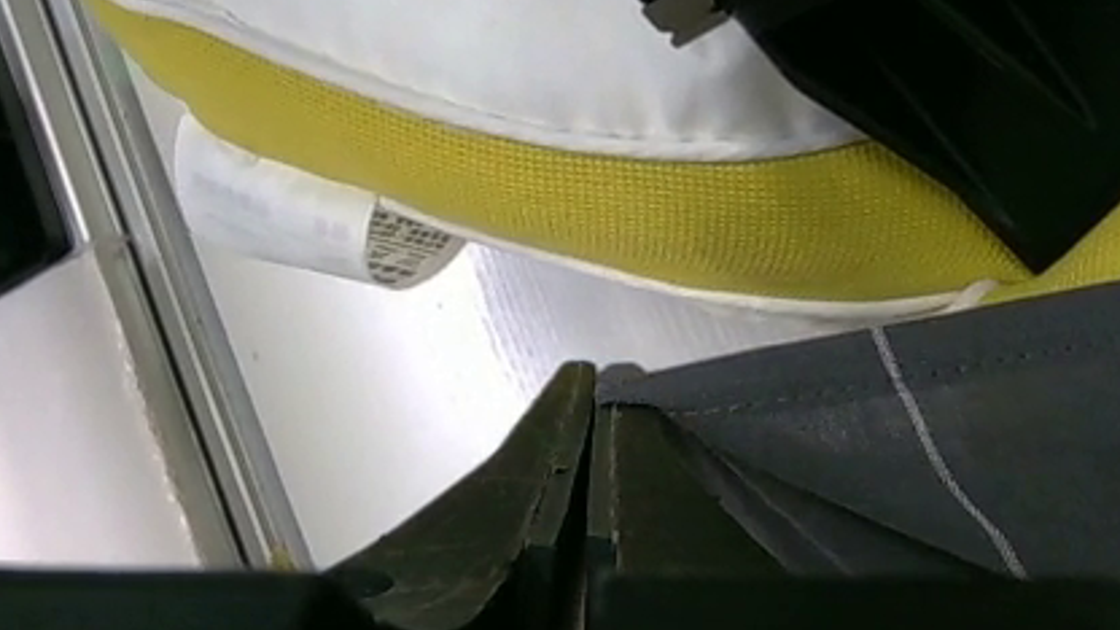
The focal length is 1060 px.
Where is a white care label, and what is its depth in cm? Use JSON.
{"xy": [308, 227], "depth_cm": 21.3}
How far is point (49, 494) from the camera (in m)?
0.435
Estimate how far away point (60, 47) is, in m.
0.445
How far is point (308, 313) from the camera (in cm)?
40.9
